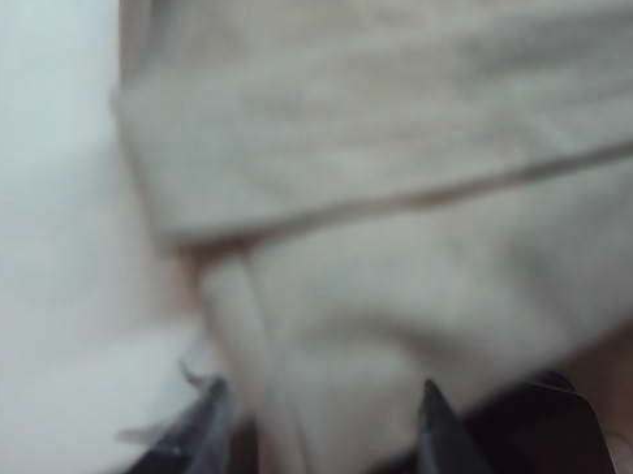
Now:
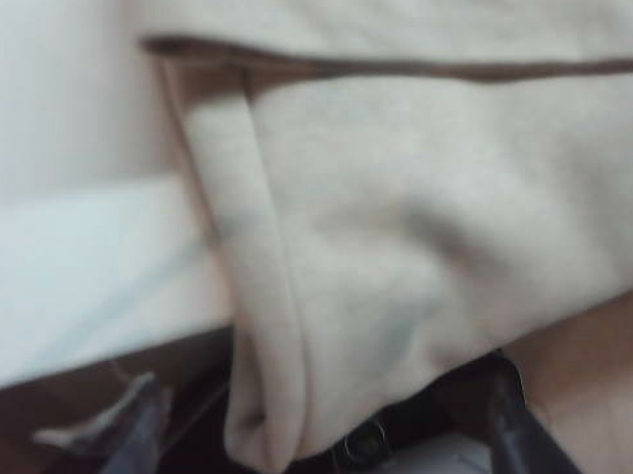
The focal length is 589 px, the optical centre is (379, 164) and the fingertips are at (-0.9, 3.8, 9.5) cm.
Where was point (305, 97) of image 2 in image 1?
[285, 246]
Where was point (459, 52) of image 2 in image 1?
[398, 190]
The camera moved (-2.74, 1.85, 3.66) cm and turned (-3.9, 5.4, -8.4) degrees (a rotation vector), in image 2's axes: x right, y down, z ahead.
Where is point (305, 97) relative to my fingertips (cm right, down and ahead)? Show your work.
Match in image 1: (285, 246)
Lens distortion: small
Corrected for the turn = (285, 246) rotated by (3.9, -5.4, 8.4) degrees = (220, 188)
Disparity in y = 188 - 97 = 91 px
Pixels from centre = 188 - 164 = 24 px
Depth = (focal length · move down - pixels from centre · move ahead) / disparity = (589 · 1.85 - 24 · 3.66) / 91 = (1089.65 - 87.84) / 91 = 1001.81 / 91 = 11.0 cm
Right of the camera = (x - centre x) · depth / focal length = (305 - 379) · 11.0 / 589 = -1.4 cm
Down from the camera = (y - centre y) · depth / focal length = (97 - 164) · 11.0 / 589 = -1.3 cm
From the fingertips = (right, down, depth) - fingertips = (-1.4, -1.3, 11.0) - (-0.9, 3.8, 9.5) = (-0.5, -5.1, 1.5) cm
Between the fingers? no
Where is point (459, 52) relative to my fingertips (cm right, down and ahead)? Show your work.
Match in image 1: (398, 190)
Lens distortion: small
Corrected for the turn = (398, 190) rotated by (3.9, -5.4, 8.4) degrees = (342, 148)
Disparity in x = 342 - 459 = -117 px
Pixels from centre = 342 - 379 = -37 px
Depth = (focal length · move right - pixels from centre · move ahead) / disparity = (589 · (-2.74) - (-37) · 3.66) / (-117) = (-1613.86 - (-135.42)) / (-117) = -1478.44 / (-117) = 12.6 cm
Right of the camera = (x - centre x) · depth / focal length = (459 - 379) · 12.6 / 589 = 1.7 cm
Down from the camera = (y - centre y) · depth / focal length = (52 - 164) · 12.6 / 589 = -2.4 cm
From the fingertips = (right, down, depth) - fingertips = (1.7, -2.4, 12.6) - (-0.9, 3.8, 9.5) = (2.6, -6.2, 3.1) cm
Between the fingers? no
